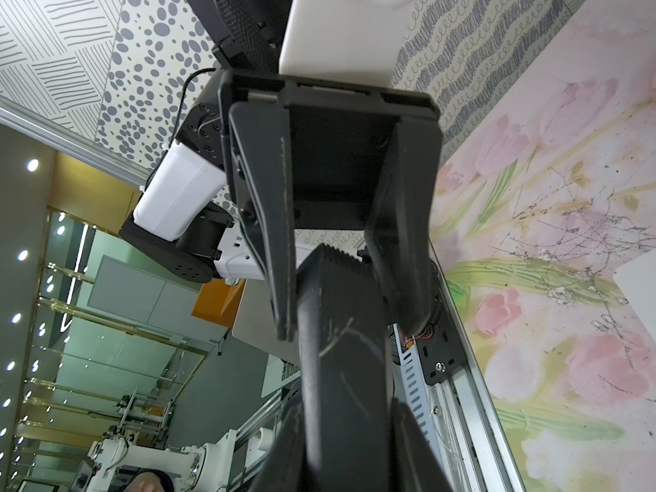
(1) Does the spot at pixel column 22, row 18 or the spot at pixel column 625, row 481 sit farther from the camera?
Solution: Probably the spot at pixel column 22, row 18.
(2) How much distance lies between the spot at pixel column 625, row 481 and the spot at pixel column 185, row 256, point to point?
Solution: The distance is about 0.49 m.
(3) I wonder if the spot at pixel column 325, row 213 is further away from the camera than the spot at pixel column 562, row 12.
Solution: no
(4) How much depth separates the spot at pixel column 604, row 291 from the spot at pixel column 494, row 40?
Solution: About 0.23 m further away.
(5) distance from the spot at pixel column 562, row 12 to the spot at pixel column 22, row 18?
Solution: Close to 0.88 m.
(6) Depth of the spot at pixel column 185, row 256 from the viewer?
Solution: 0.42 m or so.
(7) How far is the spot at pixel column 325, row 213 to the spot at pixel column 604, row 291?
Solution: It's about 0.32 m.
